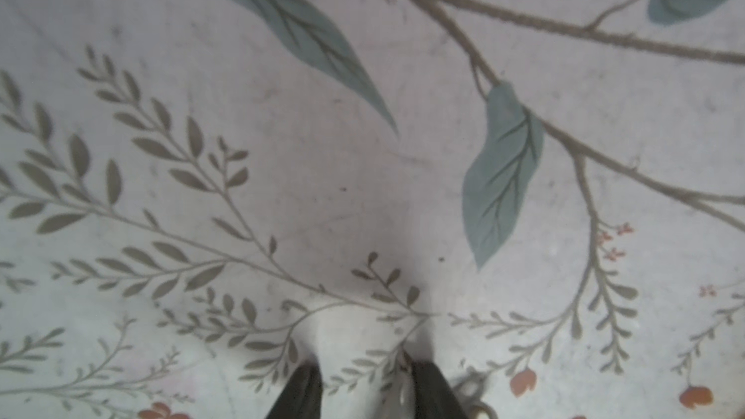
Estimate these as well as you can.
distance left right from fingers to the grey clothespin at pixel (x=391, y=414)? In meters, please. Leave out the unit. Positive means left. -0.005
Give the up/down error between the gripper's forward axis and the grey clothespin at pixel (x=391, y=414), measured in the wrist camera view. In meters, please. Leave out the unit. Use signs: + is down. 0.008
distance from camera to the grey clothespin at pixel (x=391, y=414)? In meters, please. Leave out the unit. 0.096
